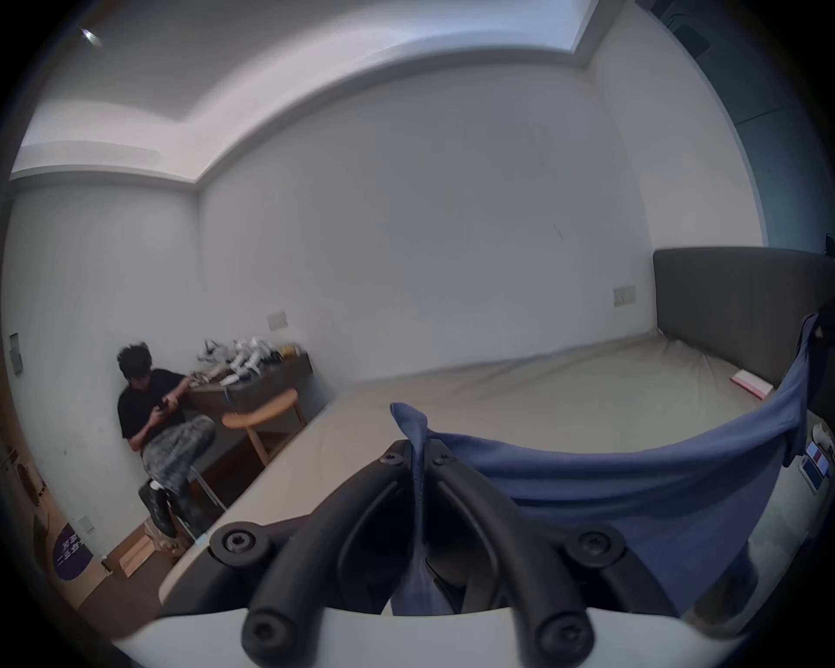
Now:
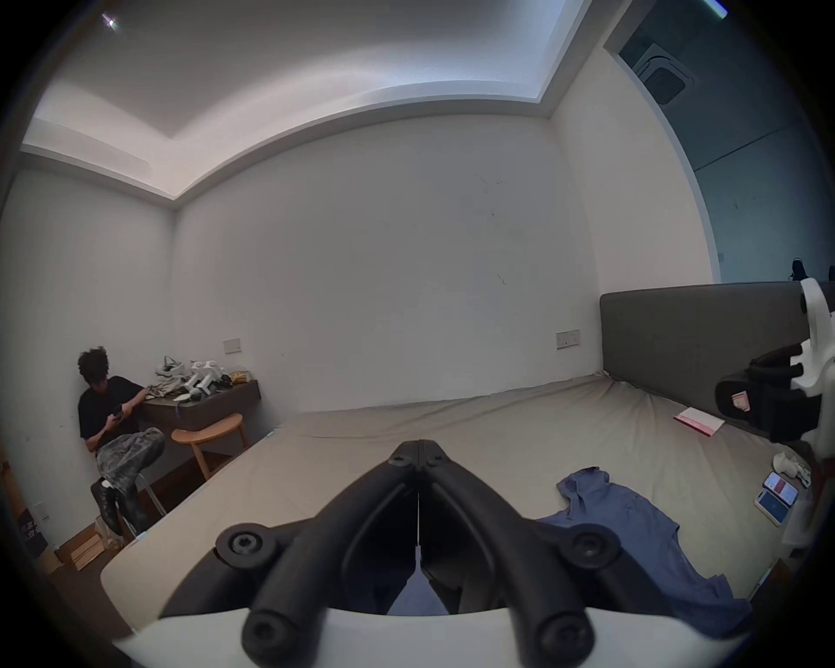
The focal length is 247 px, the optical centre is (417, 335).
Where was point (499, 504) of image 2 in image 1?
on the gripper
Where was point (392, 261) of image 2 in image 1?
[444, 217]
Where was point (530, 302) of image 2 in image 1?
[587, 257]
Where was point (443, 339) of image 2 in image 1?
[502, 297]
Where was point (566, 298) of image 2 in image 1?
[621, 253]
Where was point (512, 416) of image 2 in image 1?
[578, 374]
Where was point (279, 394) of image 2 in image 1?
[331, 364]
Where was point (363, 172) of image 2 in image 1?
[401, 128]
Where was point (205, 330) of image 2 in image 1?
[245, 308]
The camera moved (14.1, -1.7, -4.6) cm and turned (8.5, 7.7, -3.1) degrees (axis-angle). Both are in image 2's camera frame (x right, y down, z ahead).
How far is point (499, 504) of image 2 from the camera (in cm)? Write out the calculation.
Match in image 1: it moves with the camera, so can't triangulate
Depth: about 6.2 cm
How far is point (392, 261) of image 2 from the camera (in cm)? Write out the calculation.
Match in image 1: (444, 217)
Lens distortion: too large to triangulate
Depth: about 132.5 cm
